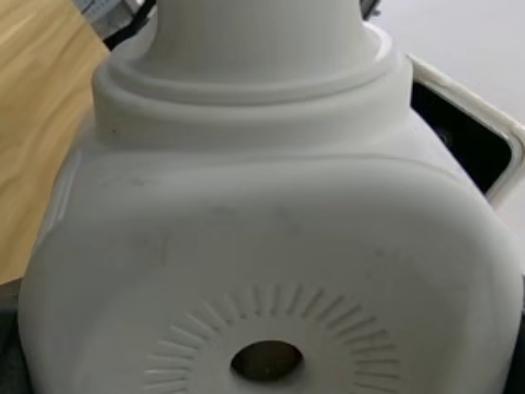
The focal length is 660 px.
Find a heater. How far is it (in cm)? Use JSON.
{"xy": [264, 312], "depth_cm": 7.5}
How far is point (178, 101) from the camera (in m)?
0.070
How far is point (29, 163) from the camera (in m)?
0.485
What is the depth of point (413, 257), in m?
0.068
